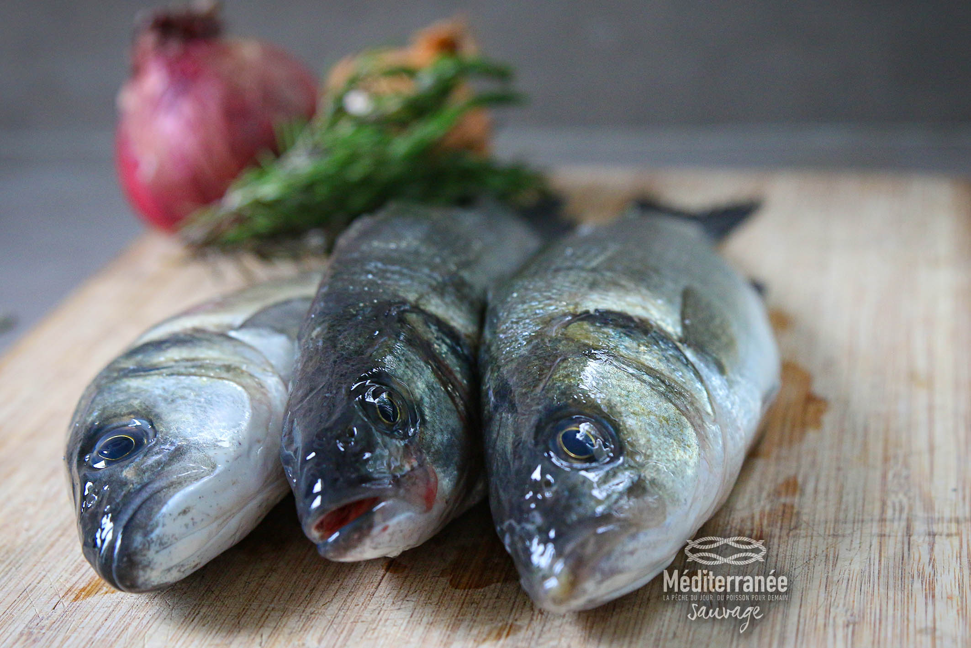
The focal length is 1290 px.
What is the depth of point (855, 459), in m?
0.387
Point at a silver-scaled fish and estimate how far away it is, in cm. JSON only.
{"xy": [620, 402], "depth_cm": 32.1}
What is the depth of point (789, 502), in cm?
36.9
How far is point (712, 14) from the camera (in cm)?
74.1
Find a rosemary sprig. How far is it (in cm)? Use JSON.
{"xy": [371, 159], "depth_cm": 51.2}
